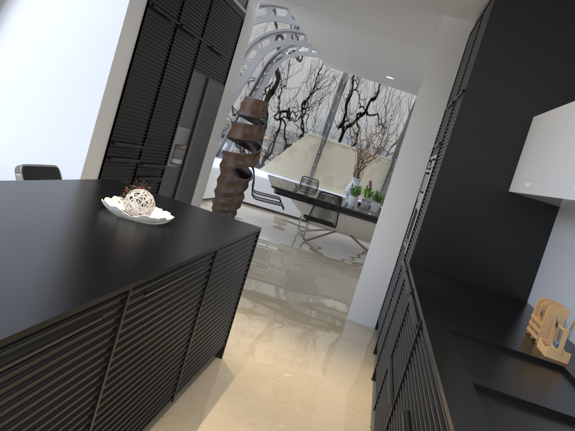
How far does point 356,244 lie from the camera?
36.6ft

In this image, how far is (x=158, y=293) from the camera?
6.96 feet

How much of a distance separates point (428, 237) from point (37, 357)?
3.08 meters

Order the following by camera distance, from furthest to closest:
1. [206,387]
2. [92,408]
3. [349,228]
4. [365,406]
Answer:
[349,228] > [365,406] > [206,387] > [92,408]

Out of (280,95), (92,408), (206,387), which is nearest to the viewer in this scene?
(92,408)

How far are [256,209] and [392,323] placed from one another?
7.98 metres

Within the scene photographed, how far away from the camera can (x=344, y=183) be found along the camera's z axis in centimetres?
1256

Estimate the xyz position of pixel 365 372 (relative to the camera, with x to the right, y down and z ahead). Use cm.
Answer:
(56, 112, 432)

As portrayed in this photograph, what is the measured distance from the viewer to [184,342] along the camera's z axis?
2.70 meters

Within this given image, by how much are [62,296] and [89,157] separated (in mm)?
3029

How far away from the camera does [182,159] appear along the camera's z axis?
612 cm

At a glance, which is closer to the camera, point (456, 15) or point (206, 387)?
point (206, 387)

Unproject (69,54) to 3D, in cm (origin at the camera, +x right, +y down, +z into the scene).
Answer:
(-155, -115, 431)

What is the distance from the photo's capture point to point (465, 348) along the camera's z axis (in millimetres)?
2318

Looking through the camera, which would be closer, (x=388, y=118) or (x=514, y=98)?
(x=514, y=98)

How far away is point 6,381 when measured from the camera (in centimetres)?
130

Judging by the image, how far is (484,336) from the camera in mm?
2548

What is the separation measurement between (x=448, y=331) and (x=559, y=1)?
258 cm

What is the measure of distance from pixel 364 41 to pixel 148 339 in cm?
609

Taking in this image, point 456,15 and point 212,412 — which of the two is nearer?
point 212,412

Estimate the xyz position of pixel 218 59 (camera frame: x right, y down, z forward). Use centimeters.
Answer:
(-71, -162, 624)

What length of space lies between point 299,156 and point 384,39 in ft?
17.9

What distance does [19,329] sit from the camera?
1279 mm
